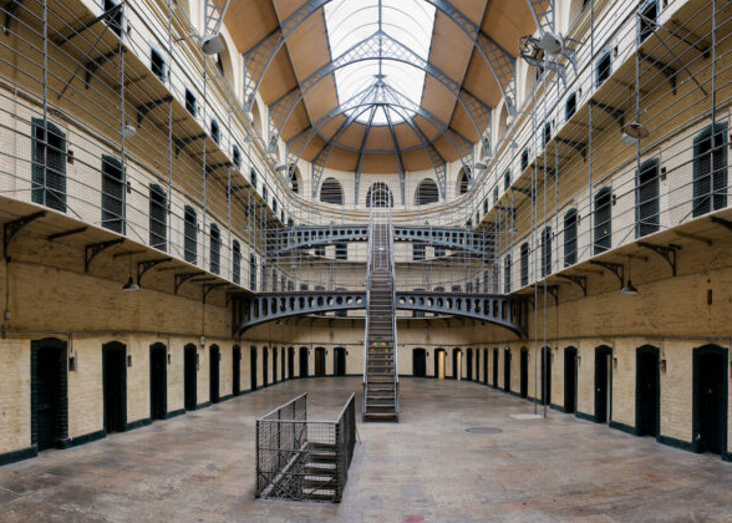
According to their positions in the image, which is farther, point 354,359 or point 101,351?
point 354,359

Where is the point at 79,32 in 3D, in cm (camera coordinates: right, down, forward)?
(-495, -394, 908)

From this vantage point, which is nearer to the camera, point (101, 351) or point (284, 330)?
point (101, 351)

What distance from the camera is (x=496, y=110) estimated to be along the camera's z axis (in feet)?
80.1

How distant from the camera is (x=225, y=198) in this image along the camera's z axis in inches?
726

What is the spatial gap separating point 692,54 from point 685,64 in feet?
0.76

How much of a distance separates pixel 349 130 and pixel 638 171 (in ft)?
80.8

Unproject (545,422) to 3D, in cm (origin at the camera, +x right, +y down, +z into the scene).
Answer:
(453, 406, 1367)

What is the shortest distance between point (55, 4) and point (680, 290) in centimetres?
1211

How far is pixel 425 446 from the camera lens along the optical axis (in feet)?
34.8

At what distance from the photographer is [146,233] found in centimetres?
1261

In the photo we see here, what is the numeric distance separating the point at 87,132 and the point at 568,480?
1033cm

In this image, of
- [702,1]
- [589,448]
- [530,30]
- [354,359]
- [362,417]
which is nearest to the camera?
[702,1]

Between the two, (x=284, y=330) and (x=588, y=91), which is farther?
(x=284, y=330)

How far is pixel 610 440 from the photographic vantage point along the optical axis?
1124 centimetres

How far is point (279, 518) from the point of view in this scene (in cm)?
647

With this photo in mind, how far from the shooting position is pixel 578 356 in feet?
48.3

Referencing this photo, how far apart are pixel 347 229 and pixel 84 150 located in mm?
18757

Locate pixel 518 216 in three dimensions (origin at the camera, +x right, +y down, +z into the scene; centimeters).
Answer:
(596, -178, 2095)

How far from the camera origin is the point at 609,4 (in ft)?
42.2

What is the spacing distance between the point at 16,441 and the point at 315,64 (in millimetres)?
21022

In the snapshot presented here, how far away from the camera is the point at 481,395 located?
2079cm

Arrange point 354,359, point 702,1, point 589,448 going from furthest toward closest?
point 354,359 → point 589,448 → point 702,1
